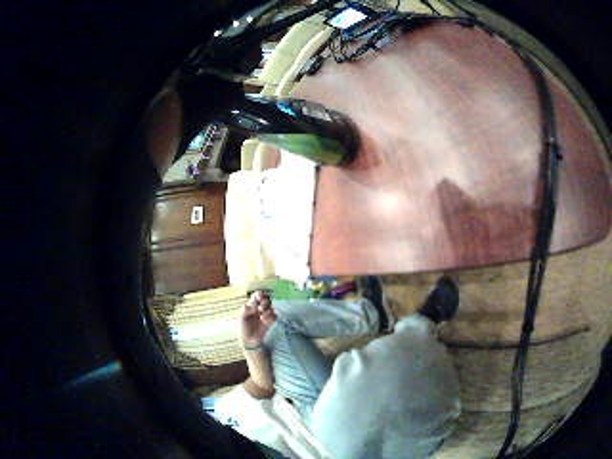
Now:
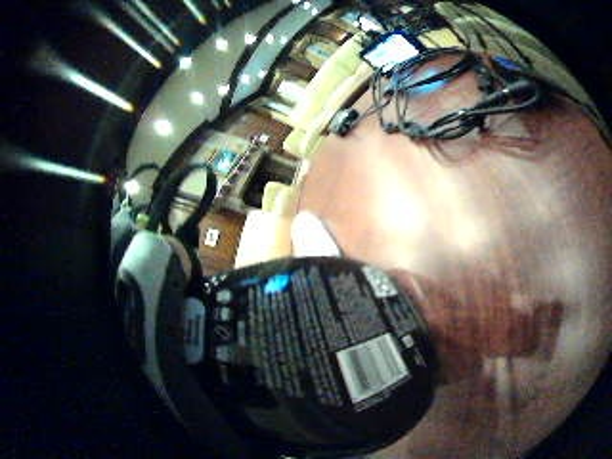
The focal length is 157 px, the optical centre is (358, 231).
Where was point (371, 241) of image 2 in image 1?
hidden
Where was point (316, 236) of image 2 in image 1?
hidden
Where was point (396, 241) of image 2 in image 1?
[337, 107]
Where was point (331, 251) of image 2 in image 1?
hidden
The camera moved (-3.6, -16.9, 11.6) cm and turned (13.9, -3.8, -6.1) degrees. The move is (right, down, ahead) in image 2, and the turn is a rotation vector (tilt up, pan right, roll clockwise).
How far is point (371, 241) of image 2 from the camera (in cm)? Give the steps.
Same point in image 1: hidden, so can't triangulate
Depth ≈ 17.0 cm
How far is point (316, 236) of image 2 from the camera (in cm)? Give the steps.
Same point in image 1: hidden, so can't triangulate
Depth ≈ 22.7 cm
